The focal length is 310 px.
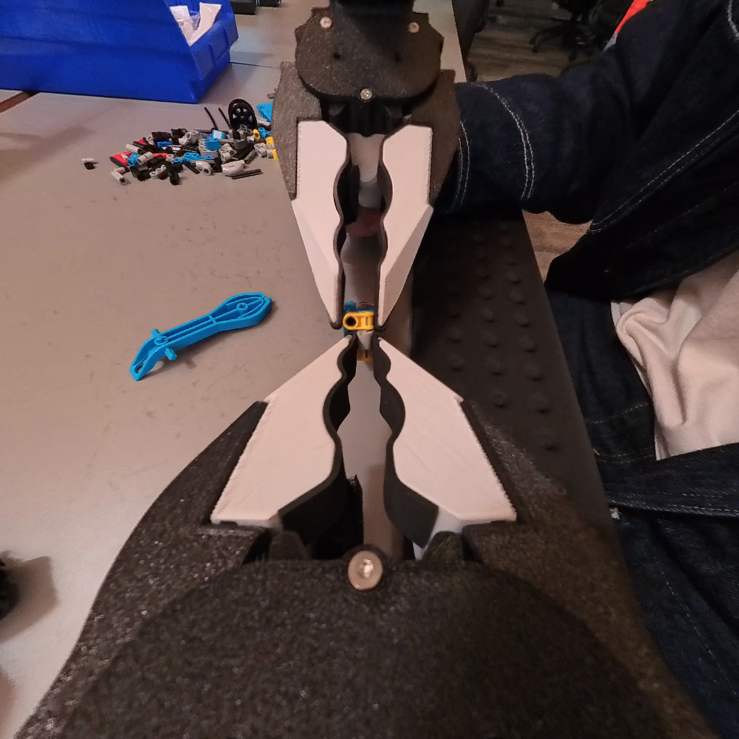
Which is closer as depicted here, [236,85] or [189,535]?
[189,535]

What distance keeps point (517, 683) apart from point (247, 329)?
0.718ft

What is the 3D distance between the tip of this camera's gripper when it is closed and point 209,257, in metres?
0.186

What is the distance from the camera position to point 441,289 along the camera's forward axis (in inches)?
8.83

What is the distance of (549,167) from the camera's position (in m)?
0.269

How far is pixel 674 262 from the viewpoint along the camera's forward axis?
9.98 inches

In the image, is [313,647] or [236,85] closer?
[313,647]

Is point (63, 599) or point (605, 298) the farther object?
point (605, 298)

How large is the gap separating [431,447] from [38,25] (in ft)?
2.047

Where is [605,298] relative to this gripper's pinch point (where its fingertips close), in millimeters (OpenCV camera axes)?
(260, -64, 188)

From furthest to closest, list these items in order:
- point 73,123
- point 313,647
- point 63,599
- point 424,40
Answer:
point 73,123
point 424,40
point 63,599
point 313,647

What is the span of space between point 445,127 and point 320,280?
99 mm

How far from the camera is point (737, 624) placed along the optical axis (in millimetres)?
178

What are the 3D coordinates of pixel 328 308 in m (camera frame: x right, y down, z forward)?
(-0.020, -0.030, 0.154)

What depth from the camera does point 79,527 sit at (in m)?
0.149

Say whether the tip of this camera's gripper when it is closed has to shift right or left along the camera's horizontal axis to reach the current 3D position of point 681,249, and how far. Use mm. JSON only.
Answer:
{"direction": "right", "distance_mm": 246}

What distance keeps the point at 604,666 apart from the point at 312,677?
0.039m

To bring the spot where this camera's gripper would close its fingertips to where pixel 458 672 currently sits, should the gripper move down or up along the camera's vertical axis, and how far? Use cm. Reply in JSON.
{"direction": "down", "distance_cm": 5.5}

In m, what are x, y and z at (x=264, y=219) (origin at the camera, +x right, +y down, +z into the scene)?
(-0.098, -0.139, 0.289)

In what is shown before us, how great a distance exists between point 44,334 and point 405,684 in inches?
11.16

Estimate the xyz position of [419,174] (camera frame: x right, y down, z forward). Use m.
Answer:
(0.025, -0.096, 0.153)

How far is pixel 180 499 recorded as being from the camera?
67 millimetres

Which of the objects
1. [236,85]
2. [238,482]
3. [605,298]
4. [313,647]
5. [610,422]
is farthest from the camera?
[236,85]

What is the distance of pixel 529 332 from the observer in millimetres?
206

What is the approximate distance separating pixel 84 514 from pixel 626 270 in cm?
43.9

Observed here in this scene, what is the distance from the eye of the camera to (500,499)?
0.067m

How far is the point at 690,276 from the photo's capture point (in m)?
0.254
